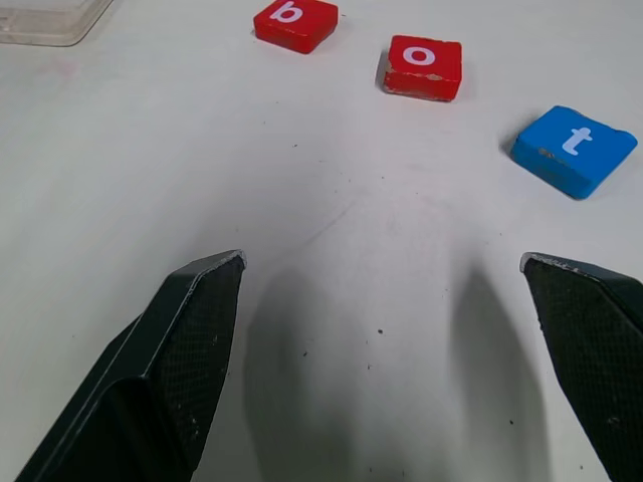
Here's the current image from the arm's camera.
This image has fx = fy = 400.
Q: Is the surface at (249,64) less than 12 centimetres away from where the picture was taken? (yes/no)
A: no
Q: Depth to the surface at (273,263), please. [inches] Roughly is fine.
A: 5
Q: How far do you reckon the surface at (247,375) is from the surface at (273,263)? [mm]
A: 34
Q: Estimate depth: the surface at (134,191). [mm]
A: 138
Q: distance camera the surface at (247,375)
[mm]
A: 102
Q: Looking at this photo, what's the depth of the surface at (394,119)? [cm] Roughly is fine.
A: 16
